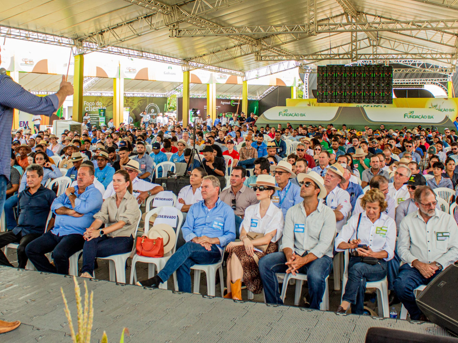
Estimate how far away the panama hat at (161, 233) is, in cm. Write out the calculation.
Edges: (152, 227), (173, 252)
True size ≈ 30.1 cm
Apparent size = sqrt((173 - 152)^2 + (252 - 227)^2) = 33 px
Focal length ≈ 420 px
Distance = focal length * true size / apparent size = 420 * 30.1 / 33 = 383.1 cm
